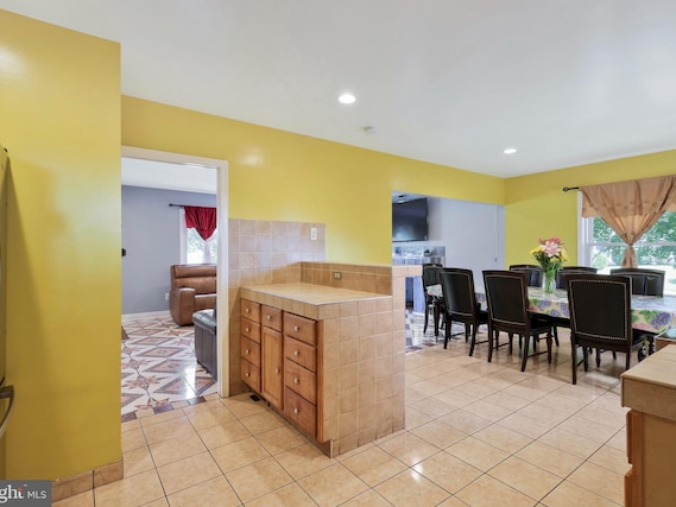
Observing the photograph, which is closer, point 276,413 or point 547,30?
point 547,30

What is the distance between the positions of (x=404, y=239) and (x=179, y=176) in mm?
4511

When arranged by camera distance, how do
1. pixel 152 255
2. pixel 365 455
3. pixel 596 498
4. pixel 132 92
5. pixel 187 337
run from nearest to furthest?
pixel 596 498, pixel 365 455, pixel 132 92, pixel 187 337, pixel 152 255

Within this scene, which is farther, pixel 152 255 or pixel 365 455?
pixel 152 255

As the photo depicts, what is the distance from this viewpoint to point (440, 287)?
4.61 meters

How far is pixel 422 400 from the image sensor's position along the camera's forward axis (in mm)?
2818

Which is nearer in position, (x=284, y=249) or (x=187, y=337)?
(x=284, y=249)

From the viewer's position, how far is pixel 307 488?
5.98ft

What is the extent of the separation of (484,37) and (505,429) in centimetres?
249

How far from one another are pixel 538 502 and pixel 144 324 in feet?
20.1

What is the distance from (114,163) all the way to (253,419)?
1.94 metres

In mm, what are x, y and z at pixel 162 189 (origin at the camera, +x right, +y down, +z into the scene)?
(-3345, -1225, 6791)

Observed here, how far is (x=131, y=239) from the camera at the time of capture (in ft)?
21.3

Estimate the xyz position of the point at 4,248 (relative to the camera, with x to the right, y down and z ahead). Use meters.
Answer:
(-1.57, -0.02, 1.70)

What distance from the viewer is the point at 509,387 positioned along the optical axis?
304 centimetres

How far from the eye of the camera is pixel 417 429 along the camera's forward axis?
2376 mm

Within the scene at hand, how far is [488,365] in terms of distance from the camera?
143 inches

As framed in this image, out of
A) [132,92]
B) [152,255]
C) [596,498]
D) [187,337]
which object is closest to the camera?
[596,498]

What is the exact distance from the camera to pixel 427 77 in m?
2.45

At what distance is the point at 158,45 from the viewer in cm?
211

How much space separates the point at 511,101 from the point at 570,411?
2473 millimetres

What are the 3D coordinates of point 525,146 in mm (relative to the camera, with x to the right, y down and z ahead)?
(2217, -1261, 4053)

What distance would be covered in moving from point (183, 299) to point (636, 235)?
21.6 feet
